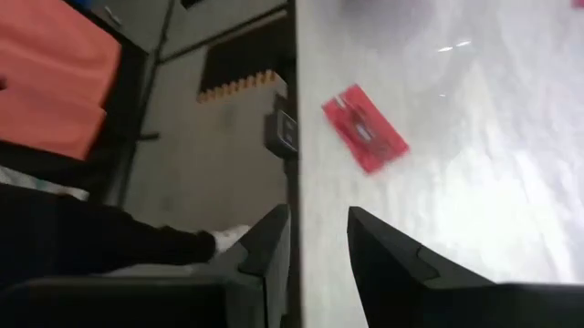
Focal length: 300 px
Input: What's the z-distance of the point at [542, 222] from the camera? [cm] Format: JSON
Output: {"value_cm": 24.5}
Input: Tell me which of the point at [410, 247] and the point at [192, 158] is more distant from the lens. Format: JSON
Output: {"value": "point at [192, 158]"}
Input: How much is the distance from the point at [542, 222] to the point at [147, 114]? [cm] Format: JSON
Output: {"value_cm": 233.7}
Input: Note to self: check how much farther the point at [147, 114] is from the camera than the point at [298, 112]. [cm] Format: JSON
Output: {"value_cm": 175.2}
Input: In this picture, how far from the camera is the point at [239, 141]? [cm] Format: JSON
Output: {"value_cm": 161.0}
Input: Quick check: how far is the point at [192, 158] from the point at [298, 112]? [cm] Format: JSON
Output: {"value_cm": 145.9}
